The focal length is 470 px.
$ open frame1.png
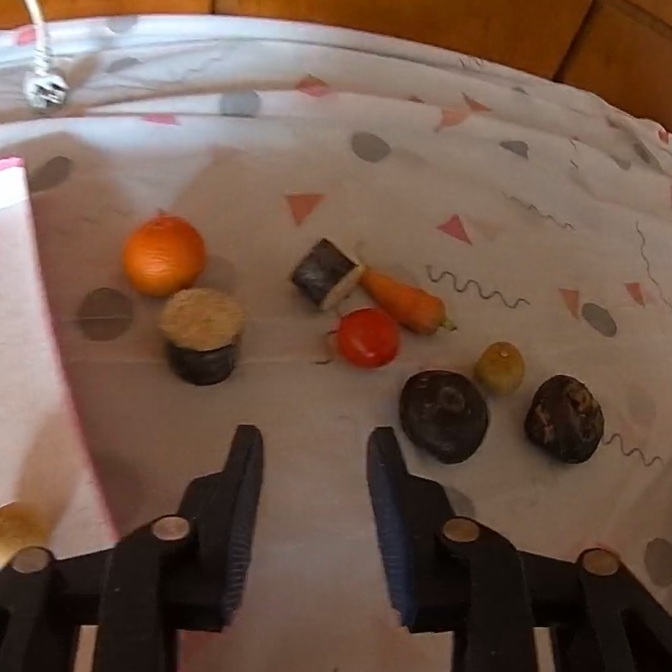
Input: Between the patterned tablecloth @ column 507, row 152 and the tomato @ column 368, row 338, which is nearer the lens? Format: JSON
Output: {"result": "tomato"}
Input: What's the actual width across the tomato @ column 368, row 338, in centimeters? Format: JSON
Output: {"result_cm": 3.2}
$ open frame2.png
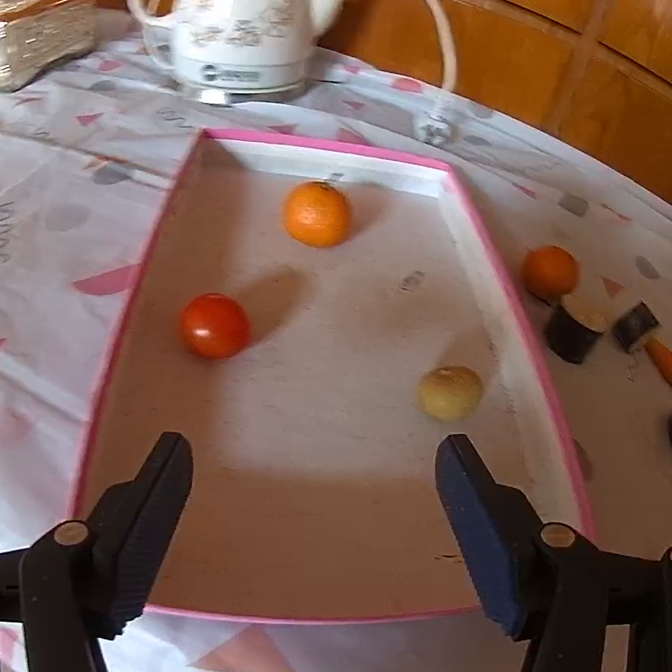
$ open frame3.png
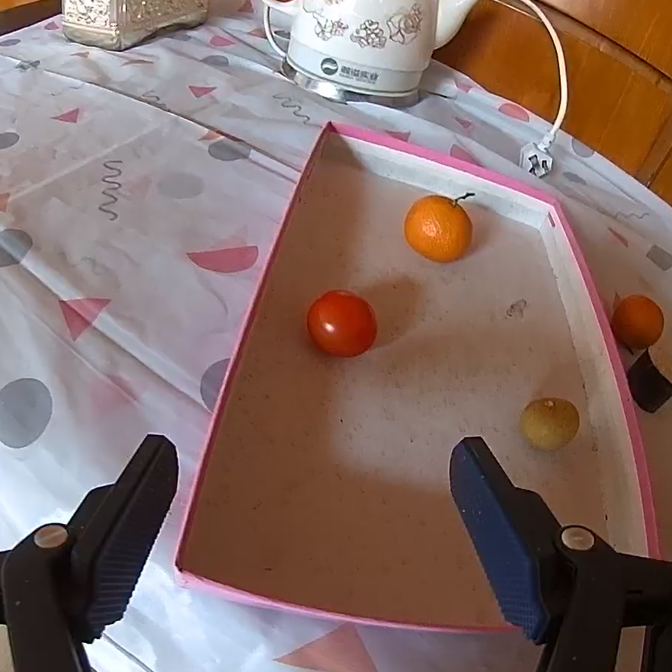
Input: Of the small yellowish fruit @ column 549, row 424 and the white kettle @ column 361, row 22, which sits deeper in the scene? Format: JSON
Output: {"result": "white kettle"}
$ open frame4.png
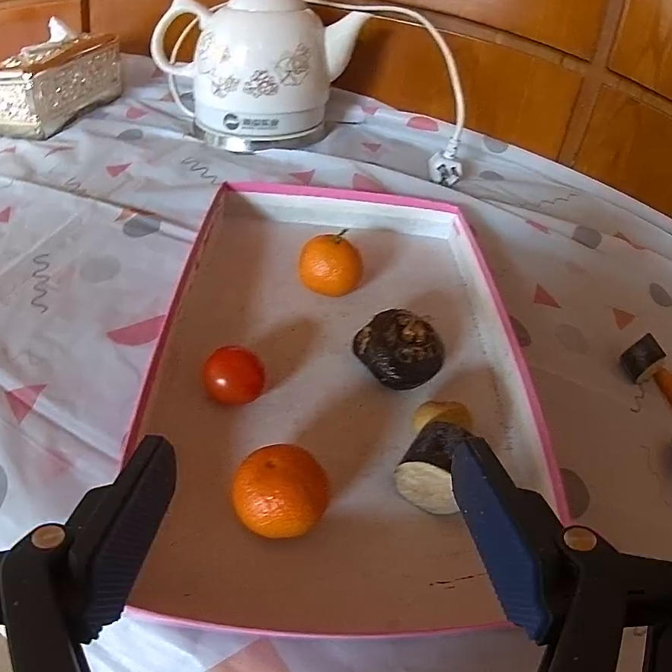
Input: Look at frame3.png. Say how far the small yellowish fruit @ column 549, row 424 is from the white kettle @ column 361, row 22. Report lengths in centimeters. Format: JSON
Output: {"result_cm": 36.6}
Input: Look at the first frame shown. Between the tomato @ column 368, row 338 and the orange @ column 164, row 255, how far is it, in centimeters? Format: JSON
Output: {"result_cm": 9.8}
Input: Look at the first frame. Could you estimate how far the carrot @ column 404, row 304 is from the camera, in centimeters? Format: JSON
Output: {"result_cm": 23.4}
